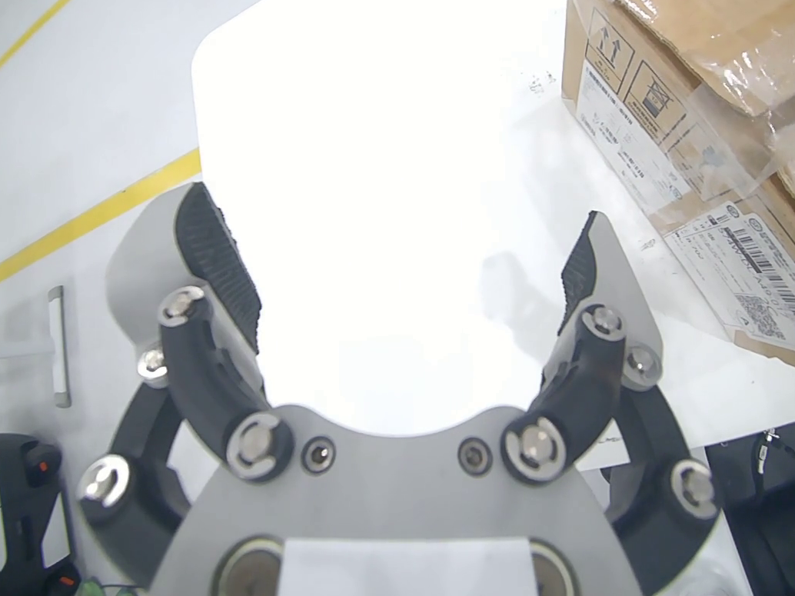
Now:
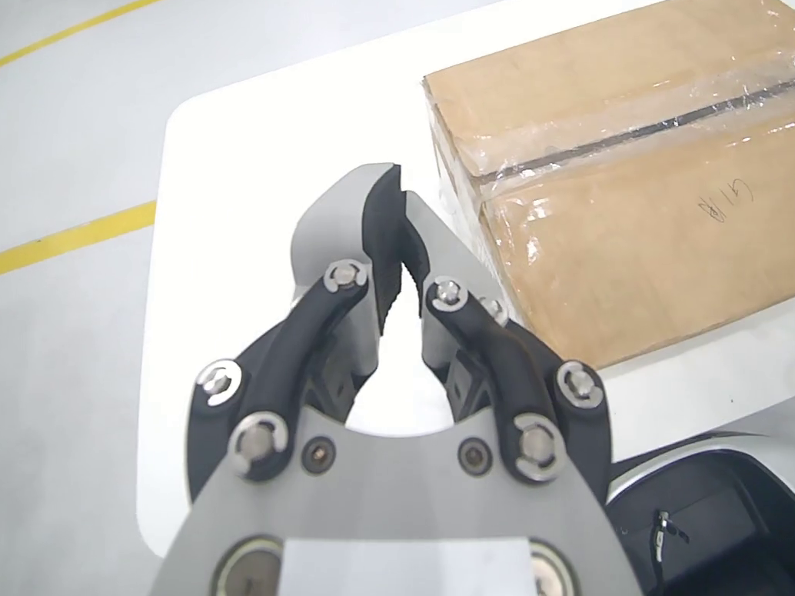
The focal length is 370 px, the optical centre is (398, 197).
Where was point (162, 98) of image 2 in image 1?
[195, 29]
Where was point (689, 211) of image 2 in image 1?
out of view
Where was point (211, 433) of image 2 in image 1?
on the gripper
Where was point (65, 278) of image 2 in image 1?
hidden
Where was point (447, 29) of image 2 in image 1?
out of view
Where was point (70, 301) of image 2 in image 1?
hidden
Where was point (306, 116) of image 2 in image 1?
[338, 34]
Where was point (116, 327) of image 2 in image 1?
hidden
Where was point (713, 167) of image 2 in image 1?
out of view
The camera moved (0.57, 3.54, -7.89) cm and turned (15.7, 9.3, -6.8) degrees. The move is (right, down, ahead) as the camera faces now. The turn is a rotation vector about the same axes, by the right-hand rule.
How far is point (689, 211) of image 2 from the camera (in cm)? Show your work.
In image 1: out of view, so can't triangulate
Depth ≈ 21.4 cm
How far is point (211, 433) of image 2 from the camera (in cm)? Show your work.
In image 1: it moves with the camera, so can't triangulate
Depth ≈ 6.5 cm
